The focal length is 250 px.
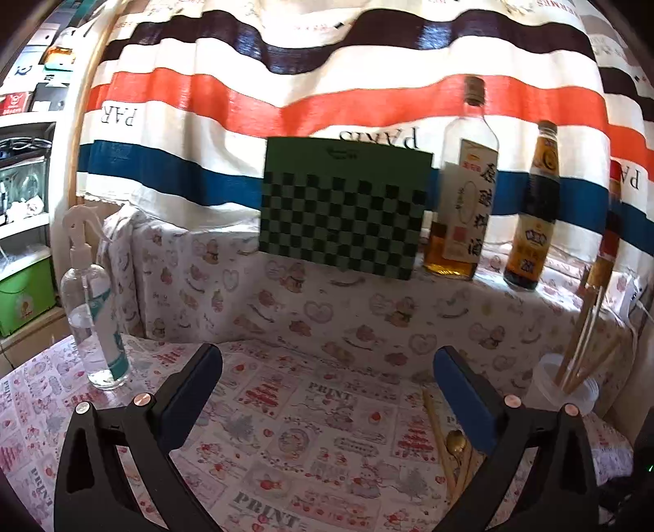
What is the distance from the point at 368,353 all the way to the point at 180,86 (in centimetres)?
48.7

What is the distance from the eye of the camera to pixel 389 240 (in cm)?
24.1

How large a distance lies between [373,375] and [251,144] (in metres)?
0.363

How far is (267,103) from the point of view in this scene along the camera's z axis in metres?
0.306

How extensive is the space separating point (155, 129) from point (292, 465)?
0.468m

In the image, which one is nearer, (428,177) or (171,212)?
(428,177)

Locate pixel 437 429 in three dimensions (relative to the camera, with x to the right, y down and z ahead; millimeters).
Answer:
(125, 175, 222)

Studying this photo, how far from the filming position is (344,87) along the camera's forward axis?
26.2 centimetres

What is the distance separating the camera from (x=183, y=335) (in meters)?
0.398

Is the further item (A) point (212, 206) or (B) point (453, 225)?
(A) point (212, 206)

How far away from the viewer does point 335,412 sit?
245 mm

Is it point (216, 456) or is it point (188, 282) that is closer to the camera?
point (216, 456)

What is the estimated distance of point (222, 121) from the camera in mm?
287

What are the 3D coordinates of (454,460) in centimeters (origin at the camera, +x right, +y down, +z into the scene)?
(13.2, 19.2, 17.8)

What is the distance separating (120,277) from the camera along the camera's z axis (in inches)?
14.45

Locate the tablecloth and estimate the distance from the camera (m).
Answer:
[310, 441], 0.204 m

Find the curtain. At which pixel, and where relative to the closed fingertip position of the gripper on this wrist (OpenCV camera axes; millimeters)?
(285, 102), offset (-58, -287, 176)

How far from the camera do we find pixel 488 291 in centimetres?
25.2
